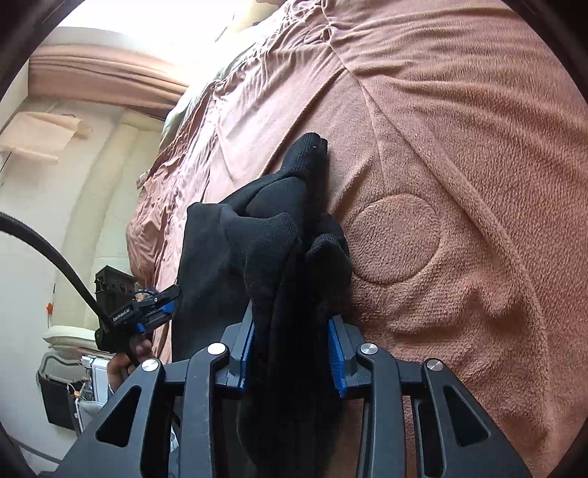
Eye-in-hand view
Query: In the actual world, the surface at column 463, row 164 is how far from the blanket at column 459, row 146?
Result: 0.012 m.
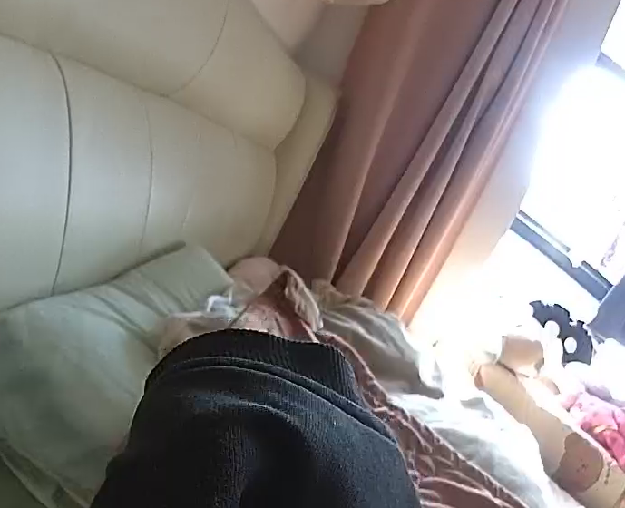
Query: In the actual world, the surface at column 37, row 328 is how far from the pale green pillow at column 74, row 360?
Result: 0.055 m.
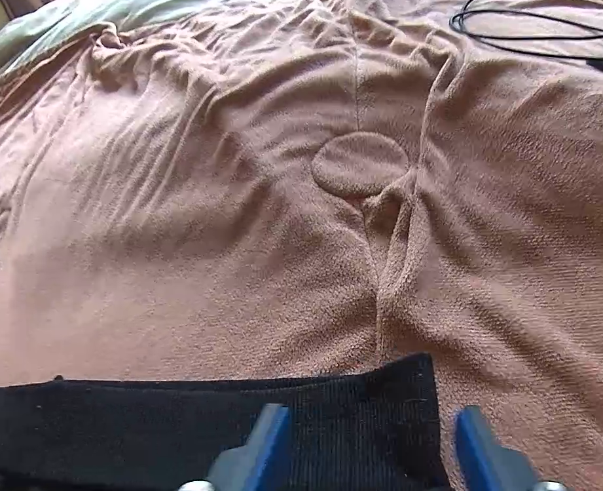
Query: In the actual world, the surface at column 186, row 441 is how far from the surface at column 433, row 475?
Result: 0.087 m.
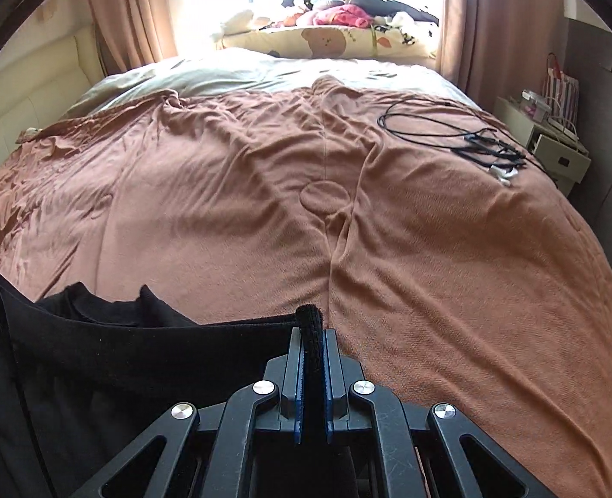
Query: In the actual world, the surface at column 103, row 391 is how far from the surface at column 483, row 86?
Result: 1.564 m.
